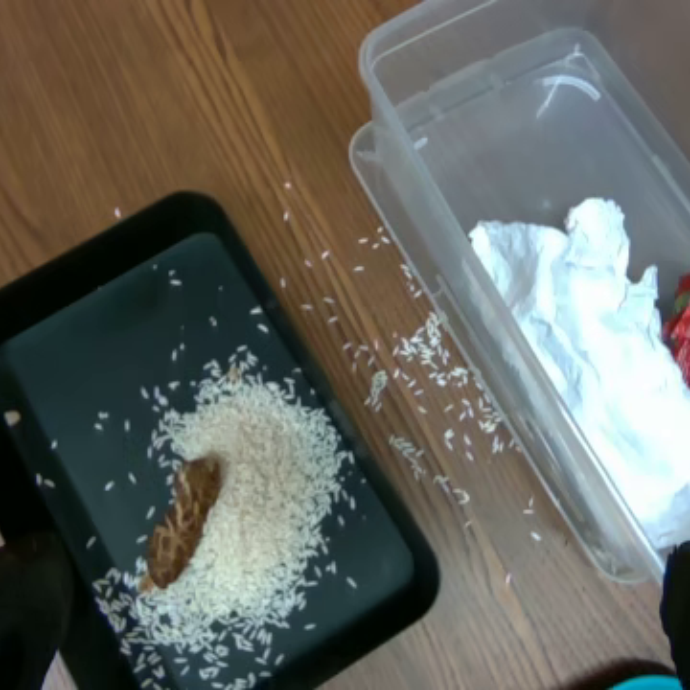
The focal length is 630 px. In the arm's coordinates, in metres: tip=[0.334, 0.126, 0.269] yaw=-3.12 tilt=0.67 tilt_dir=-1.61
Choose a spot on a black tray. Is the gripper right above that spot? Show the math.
Black tray: pixel (50, 353)
Going straight down, the gripper lands at: (344, 502)
Gap right in the picture ~ -0.180 m
Gap up in the picture ~ 0.086 m
Picture right, in the arm's axes = (cos(yaw), sin(yaw)) = (cos(-3.12), sin(-3.12)) = (-1.000, -0.022)
Picture up, in the arm's axes = (-sin(yaw), cos(yaw)) = (0.022, -1.000)
Move = gap right * picture right + gap up * picture up = -0.180 * (-1.000, -0.022) + 0.086 * (0.022, -1.000) = (0.182, -0.082) m
Target = tip + move = (0.334, 0.126) + (0.182, -0.082) = (0.516, 0.044) m
Distance to move = sqrt(0.182**2 + (-0.082)**2) = 0.200 m
Lined up (within 0.02 m)? 0.200 >= 0.02, so no
